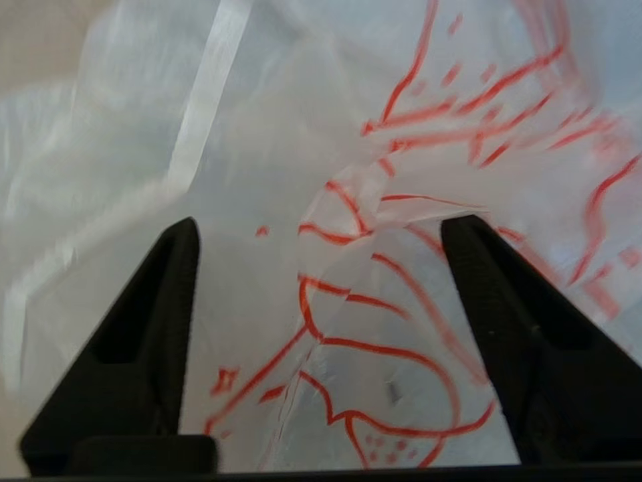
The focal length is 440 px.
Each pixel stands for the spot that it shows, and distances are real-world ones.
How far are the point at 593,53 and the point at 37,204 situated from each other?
61.7 centimetres

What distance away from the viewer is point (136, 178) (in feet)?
1.537

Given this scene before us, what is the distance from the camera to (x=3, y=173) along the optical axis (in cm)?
47.1

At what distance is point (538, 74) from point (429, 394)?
1.128 feet

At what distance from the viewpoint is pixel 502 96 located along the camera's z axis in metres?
0.462

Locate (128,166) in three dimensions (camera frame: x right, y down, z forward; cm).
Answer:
(-21.8, -8.4, 47.5)

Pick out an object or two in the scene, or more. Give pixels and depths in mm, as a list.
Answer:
- new bag (392, 134): 445 mm

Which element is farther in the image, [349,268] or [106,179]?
[106,179]

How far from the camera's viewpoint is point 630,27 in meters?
0.462

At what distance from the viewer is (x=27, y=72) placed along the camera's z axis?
0.485m

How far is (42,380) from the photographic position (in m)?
0.448

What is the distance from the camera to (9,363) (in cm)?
44.8

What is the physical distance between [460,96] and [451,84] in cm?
1.5

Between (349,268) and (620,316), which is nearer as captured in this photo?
(349,268)

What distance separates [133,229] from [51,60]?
231mm

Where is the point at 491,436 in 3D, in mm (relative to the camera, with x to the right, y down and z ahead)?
(164, 190, 431)

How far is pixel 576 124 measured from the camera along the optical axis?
471mm

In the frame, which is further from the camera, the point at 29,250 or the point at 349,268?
the point at 29,250
